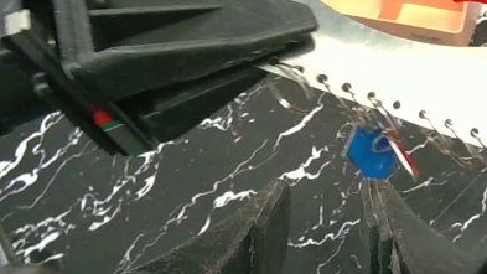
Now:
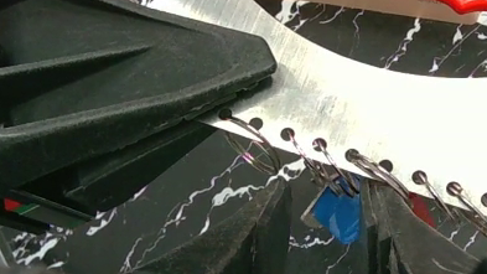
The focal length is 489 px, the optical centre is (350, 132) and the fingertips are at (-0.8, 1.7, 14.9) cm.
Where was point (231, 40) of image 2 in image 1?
[283, 5]
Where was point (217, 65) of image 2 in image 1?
[273, 21]
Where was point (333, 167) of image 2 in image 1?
[356, 103]
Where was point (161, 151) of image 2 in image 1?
[219, 91]
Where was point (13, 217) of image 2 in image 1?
[98, 132]
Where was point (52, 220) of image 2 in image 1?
[125, 143]
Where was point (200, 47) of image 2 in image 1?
[260, 9]
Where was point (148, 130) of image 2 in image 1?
[218, 66]
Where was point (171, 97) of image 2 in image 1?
[240, 39]
